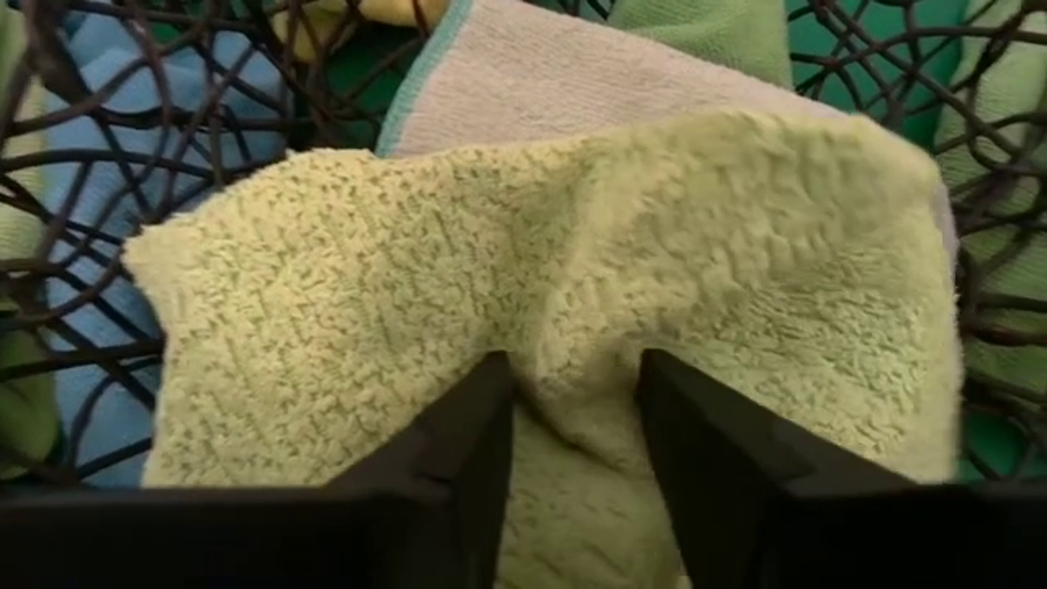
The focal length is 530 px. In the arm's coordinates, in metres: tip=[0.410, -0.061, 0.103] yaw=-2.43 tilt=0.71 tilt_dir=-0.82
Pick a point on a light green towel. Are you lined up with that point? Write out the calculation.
Light green towel: at (557, 311)
Spot straight below the gripper: (574, 383)
Gap right in the picture ≈ -0.004 m
Gap up in the picture ≈ 0.010 m
Picture right, in the arm's axes = (cos(yaw), sin(yaw)) = (cos(-2.43), sin(-2.43)) = (-0.757, -0.653)
Picture up, in the arm's axes = (-sin(yaw), cos(yaw)) = (0.653, -0.757)
Move = gap right × picture right + gap up × picture up = -0.004 × (-0.757, -0.653) + 0.010 × (0.653, -0.757) = (0.010, -0.005) m
Target = tip + move = (0.410, -0.061) + (0.010, -0.005) = (0.420, -0.066) m
Length of the move = √(0.010² + (-0.005)²) = 0.011 m
Lined up (within 0.02 m)? 0.011 < 0.02, so yes
